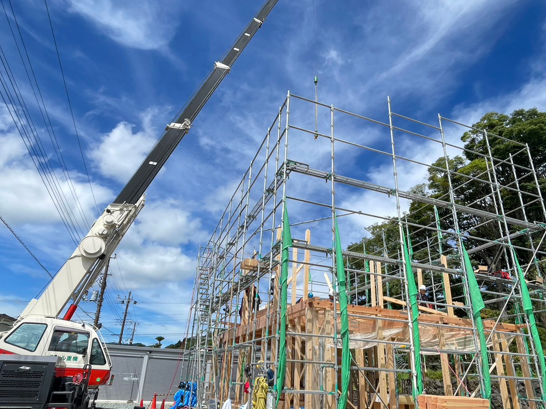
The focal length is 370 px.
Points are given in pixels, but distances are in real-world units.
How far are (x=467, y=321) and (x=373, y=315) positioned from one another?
2968 mm

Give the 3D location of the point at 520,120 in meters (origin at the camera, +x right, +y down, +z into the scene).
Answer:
(15.13, -5.06, 23.07)

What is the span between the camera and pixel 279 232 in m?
9.05

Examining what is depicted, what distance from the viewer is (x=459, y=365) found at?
10.6 meters

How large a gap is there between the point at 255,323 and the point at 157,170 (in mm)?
5462

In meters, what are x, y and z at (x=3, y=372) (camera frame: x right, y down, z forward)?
(-4.78, 3.01, 6.35)

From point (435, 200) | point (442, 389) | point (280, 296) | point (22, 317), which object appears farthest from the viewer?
point (442, 389)

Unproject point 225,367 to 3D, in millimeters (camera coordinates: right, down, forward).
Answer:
(-1516, 5260, 11429)

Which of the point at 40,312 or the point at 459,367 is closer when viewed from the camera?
the point at 40,312

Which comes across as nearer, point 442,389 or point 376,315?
point 376,315

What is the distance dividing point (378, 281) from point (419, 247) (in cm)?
1263

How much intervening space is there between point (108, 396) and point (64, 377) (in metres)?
12.9

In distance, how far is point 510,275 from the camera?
33.8ft

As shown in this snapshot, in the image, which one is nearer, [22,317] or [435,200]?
[22,317]

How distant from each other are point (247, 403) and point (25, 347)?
5.02 m

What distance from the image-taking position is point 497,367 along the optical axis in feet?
29.7

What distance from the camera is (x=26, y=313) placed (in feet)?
28.3

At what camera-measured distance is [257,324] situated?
982cm

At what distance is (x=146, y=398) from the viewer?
61.3ft

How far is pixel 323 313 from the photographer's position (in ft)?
26.8

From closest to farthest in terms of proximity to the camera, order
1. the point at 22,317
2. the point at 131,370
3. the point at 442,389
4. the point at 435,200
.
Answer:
the point at 22,317 < the point at 435,200 < the point at 442,389 < the point at 131,370

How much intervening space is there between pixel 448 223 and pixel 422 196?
1393 cm

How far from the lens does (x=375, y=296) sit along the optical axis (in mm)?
10530
